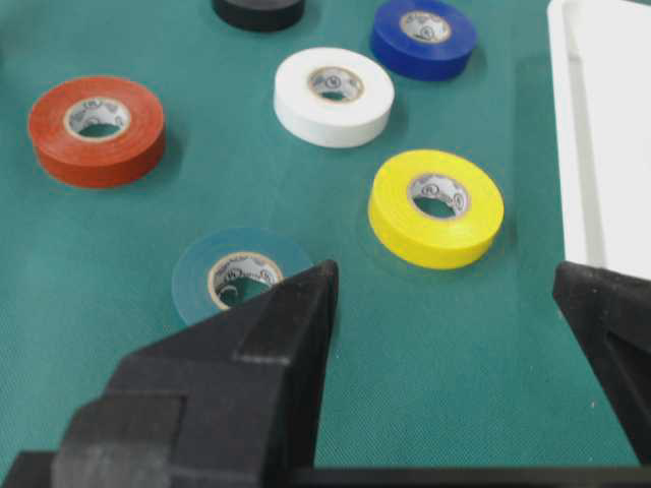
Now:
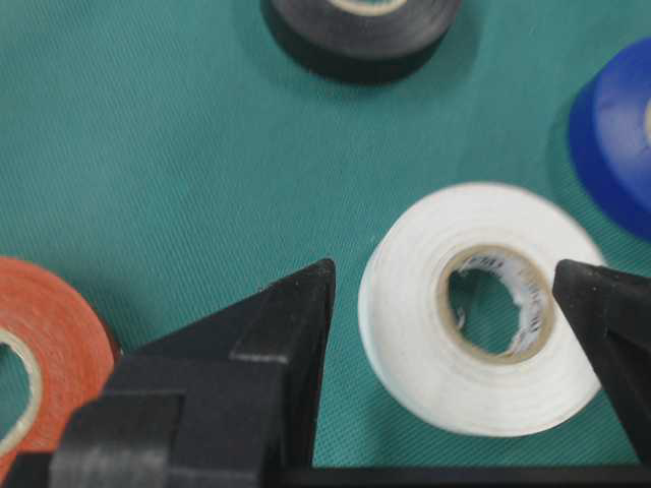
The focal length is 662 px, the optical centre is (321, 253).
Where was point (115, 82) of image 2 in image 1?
[146, 37]
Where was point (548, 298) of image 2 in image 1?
[361, 81]
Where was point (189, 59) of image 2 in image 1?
[180, 28]
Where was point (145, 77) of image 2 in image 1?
[160, 35]
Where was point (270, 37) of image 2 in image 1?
[218, 19]
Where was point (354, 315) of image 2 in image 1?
[273, 109]
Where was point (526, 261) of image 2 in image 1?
[349, 71]
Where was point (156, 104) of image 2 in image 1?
[166, 43]
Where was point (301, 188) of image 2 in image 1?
[241, 68]
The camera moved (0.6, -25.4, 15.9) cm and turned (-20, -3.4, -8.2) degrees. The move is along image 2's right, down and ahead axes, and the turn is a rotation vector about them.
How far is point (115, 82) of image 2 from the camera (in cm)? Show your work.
In image 1: (146, 37)
Lens distortion: small
With the camera's turn undone = (146, 37) rotated by (20, 3.4, 8.2) degrees = (213, -286)
Shift in y = -286 - 82 = -368 px
Pixels from centre = -286 - 253 = -539 px
Depth = (focal length · move down - pixels from centre · move ahead) / shift = (662 · (-25.4) - (-539) · 15.9) / (-368) = (-16814.8 - (-8570.1)) / (-368) = -8244.7 / (-368) = 22.4 cm
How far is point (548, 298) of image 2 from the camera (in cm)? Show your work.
In image 1: (361, 81)
Lens distortion: small
With the camera's turn undone = (361, 81) rotated by (20, 3.4, 8.2) degrees = (459, -192)
Shift in y = -192 - 298 = -490 px
Pixels from centre = -192 - 253 = -445 px
Depth = (focal length · move down - pixels from centre · move ahead) / shift = (662 · (-25.4) - (-445) · 15.9) / (-490) = (-16814.8 - (-7075.5)) / (-490) = -9739.3 / (-490) = 19.9 cm
